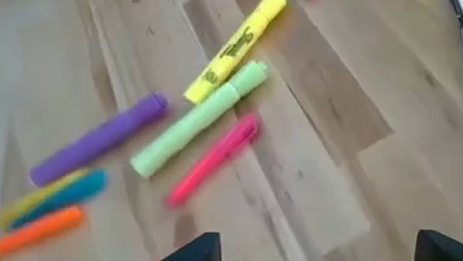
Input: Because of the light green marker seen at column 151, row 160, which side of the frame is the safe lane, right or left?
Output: right
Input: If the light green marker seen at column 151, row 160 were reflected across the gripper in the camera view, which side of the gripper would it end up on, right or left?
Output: right
